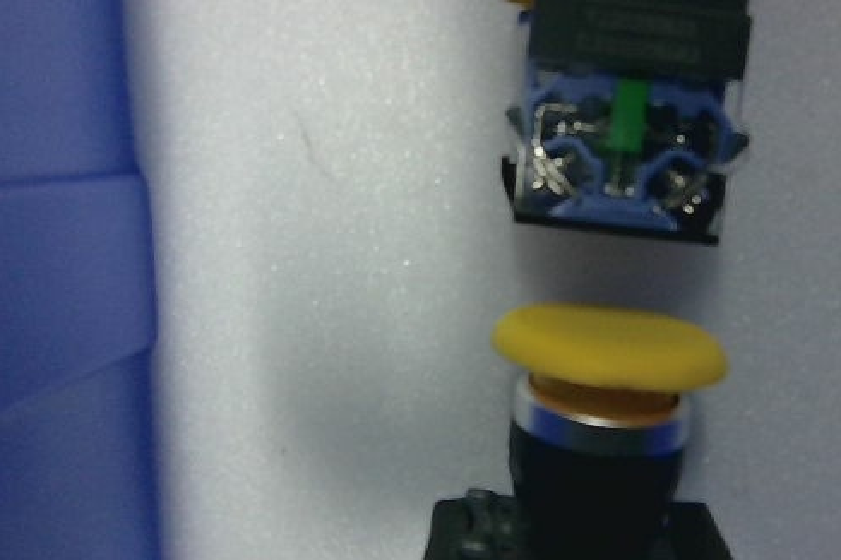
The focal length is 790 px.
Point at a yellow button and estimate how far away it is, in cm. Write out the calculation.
Pixel: (603, 346)
Edges: (492, 335), (725, 360)
Size in pixels = √((725 − 492)² + (360 − 335)²) = 234 px
True size ≈ 4.0 cm
Distance = focal length × true size ÷ size in pixels = 790 × 4.0 ÷ 234 = 13.5 cm
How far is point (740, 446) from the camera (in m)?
0.159
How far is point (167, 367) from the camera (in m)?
0.155
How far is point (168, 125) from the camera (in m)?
0.148
